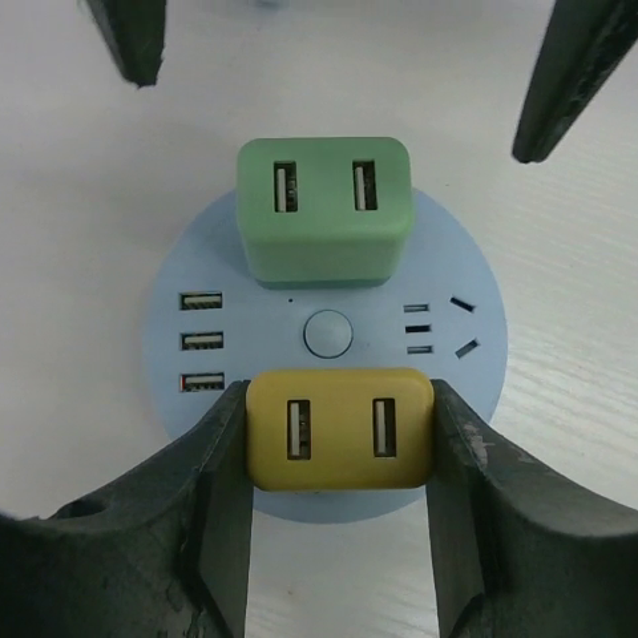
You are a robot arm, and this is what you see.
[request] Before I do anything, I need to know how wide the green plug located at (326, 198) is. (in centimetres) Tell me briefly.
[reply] Close to 4.7 cm.
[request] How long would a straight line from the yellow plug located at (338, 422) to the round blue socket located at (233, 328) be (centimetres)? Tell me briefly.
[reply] About 7.5 cm.
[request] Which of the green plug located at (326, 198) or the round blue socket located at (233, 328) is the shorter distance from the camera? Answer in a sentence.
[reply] The green plug is closest.
